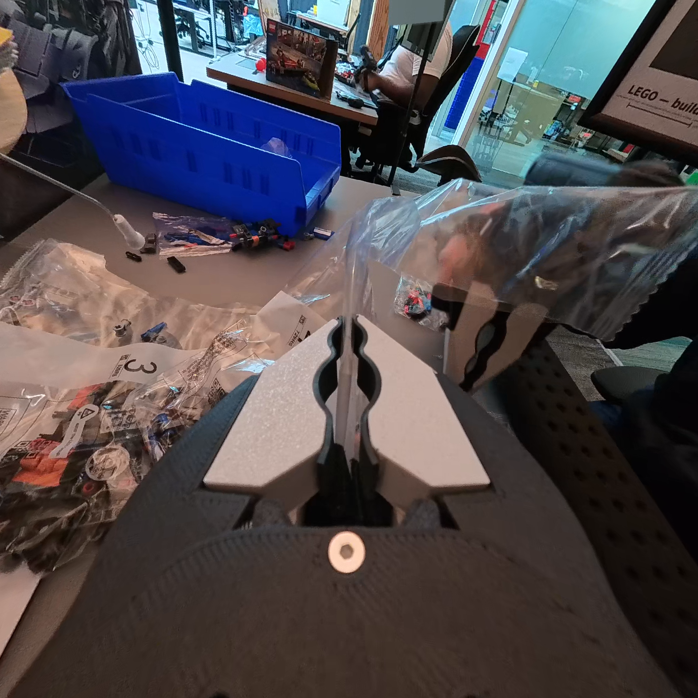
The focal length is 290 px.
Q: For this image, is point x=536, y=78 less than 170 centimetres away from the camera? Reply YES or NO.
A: NO.
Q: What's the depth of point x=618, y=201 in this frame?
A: 13 centimetres.
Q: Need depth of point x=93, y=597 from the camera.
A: 5 centimetres.
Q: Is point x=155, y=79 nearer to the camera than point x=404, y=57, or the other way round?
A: Point x=155, y=79.
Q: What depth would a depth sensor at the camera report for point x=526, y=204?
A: 14 centimetres.
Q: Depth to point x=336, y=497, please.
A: 20 centimetres.
